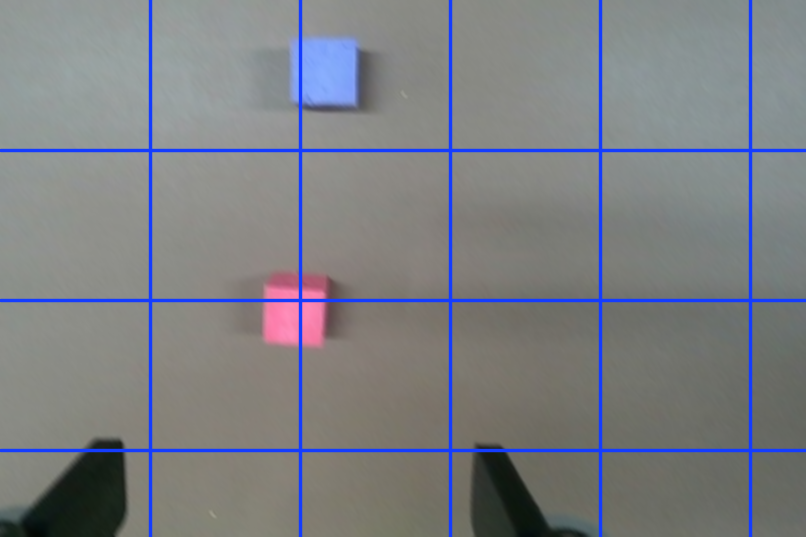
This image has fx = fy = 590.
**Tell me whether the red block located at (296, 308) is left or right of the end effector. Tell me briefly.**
Left for the red block located at (296, 308).

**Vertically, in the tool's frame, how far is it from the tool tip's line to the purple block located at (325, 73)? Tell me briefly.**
Looks like 0.195 m up.

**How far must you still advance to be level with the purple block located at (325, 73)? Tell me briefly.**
Something like 0.400 m.

